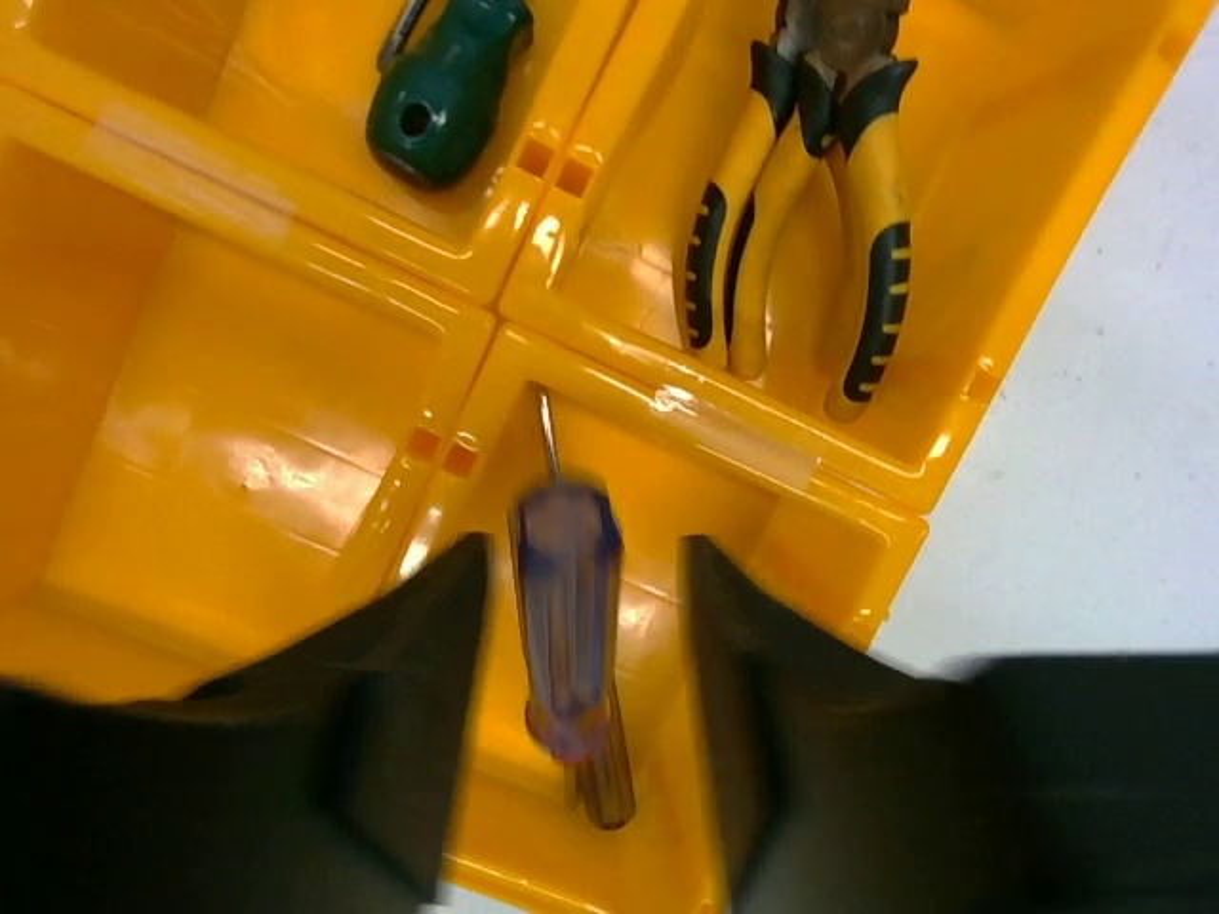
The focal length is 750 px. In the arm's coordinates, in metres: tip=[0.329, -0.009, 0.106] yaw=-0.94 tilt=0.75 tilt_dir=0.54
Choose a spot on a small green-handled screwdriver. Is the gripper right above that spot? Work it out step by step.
Small green-handled screwdriver: pixel (433, 113)
Spot straight below the gripper: (584, 548)
Gap right in the picture ≈ -0.038 m
Gap up in the picture ≈ 0.104 m
Picture right, in the arm's axes = (cos(yaw), sin(yaw)) = (cos(-0.94), sin(-0.94)) = (0.590, -0.808)
Picture up, in the arm's axes = (-sin(yaw), cos(yaw)) = (0.808, 0.590)
Move = gap right * picture right + gap up * picture up = -0.038 * (0.590, -0.808) + 0.104 * (0.808, 0.590) = (0.062, 0.092) m
Goal = tip + move = (0.329, -0.009) + (0.062, 0.092) = (0.391, 0.083) m
Length of the move = sqrt(0.062^2 + 0.092^2) = 0.111 m
Lined up (within 0.02 m)? 0.111 >= 0.02, so no
